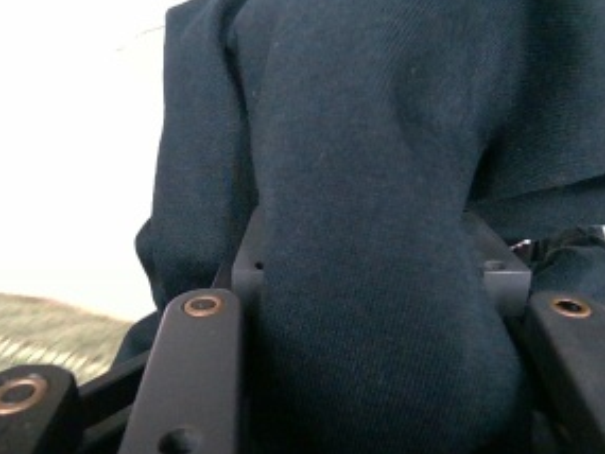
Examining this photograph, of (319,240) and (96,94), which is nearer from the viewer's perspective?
(319,240)

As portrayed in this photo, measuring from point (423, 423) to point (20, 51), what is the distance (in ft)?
1.191

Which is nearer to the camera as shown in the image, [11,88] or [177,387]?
[177,387]

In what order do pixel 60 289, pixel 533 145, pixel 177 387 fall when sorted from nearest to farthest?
pixel 177 387
pixel 533 145
pixel 60 289

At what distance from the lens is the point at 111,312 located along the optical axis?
0.292 metres

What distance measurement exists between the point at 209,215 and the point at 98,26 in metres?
0.258

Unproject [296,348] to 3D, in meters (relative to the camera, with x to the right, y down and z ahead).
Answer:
(-0.001, 0.020, 0.076)

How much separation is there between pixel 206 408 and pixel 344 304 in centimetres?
2.8

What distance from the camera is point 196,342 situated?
2.74 inches

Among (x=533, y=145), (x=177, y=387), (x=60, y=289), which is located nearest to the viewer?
(x=177, y=387)

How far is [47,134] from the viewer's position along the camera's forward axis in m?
0.314

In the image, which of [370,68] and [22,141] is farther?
[22,141]

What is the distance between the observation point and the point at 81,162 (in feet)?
1.014

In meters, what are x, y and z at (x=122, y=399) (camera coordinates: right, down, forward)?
(-0.028, 0.027, 0.074)

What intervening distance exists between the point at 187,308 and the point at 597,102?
0.309 feet

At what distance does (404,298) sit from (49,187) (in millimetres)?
298

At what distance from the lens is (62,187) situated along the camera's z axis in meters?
0.307

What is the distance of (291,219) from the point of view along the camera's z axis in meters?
0.080

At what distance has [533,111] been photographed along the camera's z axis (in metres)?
0.102

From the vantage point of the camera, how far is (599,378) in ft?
0.194

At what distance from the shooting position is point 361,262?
77 mm

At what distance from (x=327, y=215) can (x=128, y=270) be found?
0.247 m

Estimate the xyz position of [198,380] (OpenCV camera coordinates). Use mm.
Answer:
(-14, 21, 62)
